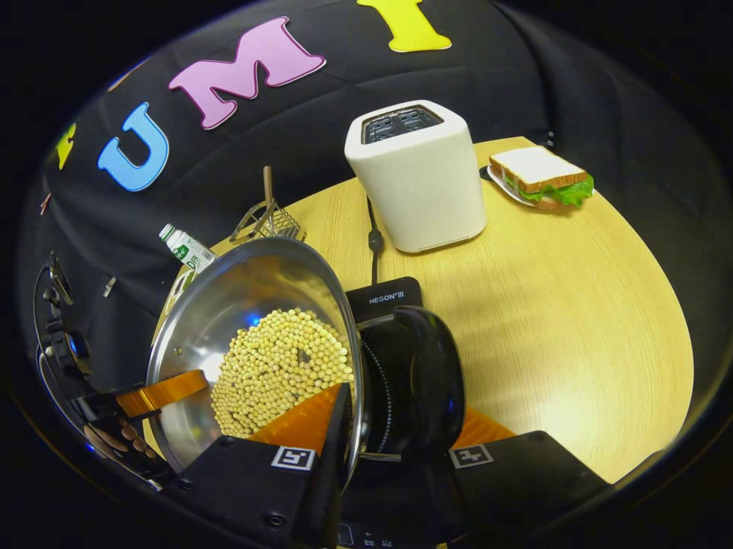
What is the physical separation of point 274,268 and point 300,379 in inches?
4.33

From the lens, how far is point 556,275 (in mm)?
198

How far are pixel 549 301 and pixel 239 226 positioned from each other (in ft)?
1.593

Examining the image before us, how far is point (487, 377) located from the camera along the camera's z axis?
0.176 meters

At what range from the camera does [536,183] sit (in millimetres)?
222

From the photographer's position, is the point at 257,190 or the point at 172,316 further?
the point at 257,190

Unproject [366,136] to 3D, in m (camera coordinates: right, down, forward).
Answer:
(-0.002, -0.182, 0.242)

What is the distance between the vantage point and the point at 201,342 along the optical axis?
227mm

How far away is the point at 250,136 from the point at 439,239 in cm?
60.0

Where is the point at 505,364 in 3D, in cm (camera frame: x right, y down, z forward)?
(12.1, 8.9, 17.5)

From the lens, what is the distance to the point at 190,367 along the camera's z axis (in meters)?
0.208

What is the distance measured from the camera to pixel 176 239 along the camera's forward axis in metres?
0.397

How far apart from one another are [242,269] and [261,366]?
10.7cm

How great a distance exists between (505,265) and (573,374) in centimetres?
14.9

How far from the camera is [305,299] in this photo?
0.687ft

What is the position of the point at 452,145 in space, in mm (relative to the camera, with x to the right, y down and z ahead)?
(72, -127, 173)

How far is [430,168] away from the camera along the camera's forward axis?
0.193 meters

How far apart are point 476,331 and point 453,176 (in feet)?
0.545

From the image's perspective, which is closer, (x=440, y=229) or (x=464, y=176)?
(x=464, y=176)

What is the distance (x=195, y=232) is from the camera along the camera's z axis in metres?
0.724

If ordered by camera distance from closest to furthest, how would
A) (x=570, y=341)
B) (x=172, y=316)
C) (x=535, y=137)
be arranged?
(x=570, y=341) → (x=172, y=316) → (x=535, y=137)

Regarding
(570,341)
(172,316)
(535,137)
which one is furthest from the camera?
(535,137)

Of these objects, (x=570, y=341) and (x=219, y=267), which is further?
(x=219, y=267)
